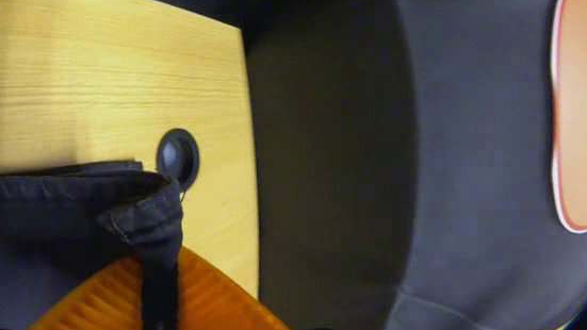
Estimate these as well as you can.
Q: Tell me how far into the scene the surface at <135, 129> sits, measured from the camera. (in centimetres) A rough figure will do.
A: 22 cm
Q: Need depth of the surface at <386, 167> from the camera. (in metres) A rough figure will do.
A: 0.31 m
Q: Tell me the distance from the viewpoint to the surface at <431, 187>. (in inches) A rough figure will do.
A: 12 in
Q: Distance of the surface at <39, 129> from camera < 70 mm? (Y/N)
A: N
